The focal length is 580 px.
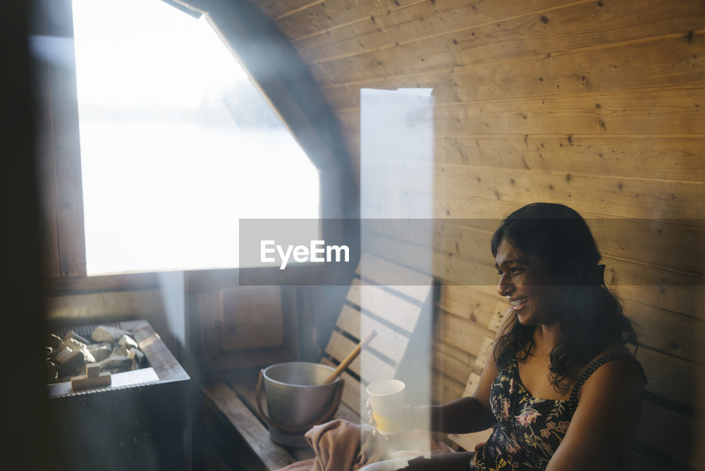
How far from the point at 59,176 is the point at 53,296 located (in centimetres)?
37

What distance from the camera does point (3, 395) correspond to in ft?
0.85

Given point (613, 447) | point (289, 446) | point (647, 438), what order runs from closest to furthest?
1. point (613, 447)
2. point (647, 438)
3. point (289, 446)

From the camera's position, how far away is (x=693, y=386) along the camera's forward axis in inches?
38.4

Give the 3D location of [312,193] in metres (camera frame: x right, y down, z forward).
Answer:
(-0.16, -0.16, 2.29)

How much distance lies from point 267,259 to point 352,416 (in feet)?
2.31

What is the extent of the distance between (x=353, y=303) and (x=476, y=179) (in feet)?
2.87

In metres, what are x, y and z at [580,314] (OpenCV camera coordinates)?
(0.38, 0.13, 0.95)

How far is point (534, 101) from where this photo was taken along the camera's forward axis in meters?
1.26

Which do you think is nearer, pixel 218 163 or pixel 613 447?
pixel 613 447

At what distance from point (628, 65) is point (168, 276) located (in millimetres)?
1636

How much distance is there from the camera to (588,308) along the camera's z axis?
0.96 m

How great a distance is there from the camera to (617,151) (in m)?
1.10

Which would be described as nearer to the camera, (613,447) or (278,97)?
(613,447)

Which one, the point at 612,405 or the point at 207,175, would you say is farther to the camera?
the point at 207,175

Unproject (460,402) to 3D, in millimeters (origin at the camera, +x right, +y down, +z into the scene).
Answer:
(223, 347, 1177)

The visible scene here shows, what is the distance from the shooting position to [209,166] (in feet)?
6.88

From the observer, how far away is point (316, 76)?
2.08 m

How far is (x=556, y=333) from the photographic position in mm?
991

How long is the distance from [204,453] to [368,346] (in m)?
0.70

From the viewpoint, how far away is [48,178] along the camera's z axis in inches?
9.9

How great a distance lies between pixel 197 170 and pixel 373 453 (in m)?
1.20

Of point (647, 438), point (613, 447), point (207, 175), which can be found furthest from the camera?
point (207, 175)
